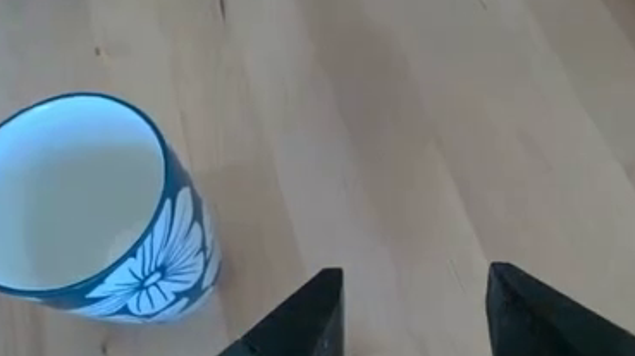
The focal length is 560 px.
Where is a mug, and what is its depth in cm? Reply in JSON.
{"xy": [74, 226], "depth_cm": 21.4}
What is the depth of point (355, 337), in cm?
28.6
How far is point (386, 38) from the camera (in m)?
0.361
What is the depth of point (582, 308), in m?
0.084
